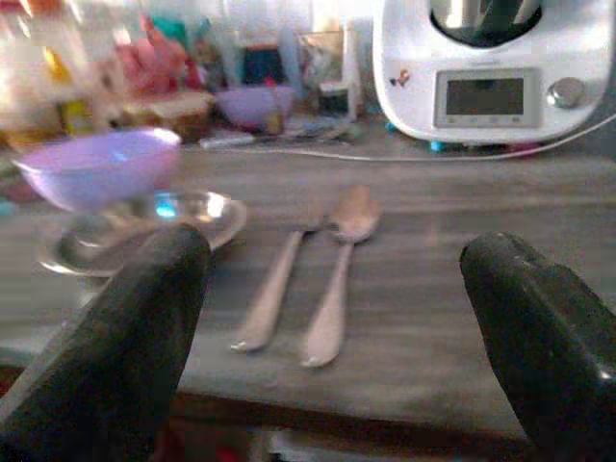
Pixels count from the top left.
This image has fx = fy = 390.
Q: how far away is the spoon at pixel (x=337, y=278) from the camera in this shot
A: ~0.250 m
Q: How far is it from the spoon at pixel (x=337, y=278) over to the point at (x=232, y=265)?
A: ~0.074 m
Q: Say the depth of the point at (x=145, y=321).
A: ~0.065 m
